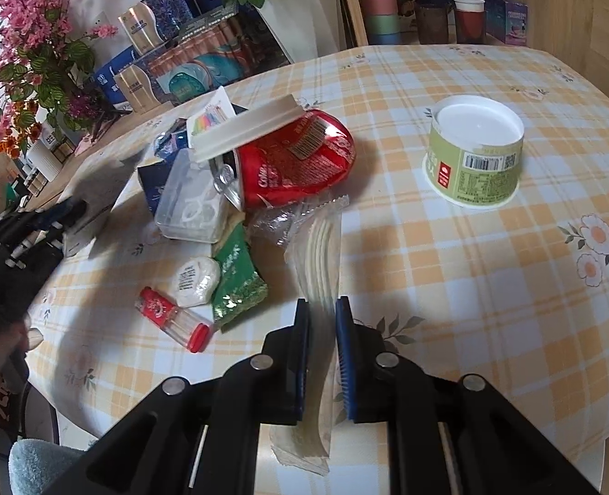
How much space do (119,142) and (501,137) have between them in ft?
2.31

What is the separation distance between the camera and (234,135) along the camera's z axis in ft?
0.52

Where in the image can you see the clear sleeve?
(316, 261)

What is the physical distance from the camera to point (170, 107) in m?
0.62

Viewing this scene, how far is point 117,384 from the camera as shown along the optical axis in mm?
181

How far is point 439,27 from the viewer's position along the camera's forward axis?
15.25 inches

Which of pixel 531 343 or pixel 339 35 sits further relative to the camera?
pixel 339 35

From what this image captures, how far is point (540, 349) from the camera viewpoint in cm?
11.3

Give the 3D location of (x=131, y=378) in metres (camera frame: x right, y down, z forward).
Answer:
(-0.143, 0.108, 0.182)

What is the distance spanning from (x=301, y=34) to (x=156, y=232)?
43.0 cm

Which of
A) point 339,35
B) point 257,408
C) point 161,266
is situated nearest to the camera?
point 257,408

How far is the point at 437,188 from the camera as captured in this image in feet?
0.65

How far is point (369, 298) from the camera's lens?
0.551 ft

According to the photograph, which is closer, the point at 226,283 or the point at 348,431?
the point at 348,431

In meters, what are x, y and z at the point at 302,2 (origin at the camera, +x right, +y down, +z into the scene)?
(-0.012, -0.423, 0.354)

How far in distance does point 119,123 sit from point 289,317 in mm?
1003

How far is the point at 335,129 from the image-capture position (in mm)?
201

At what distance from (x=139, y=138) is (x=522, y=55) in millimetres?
766

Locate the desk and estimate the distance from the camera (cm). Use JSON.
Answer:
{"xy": [481, 275], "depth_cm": 15.2}
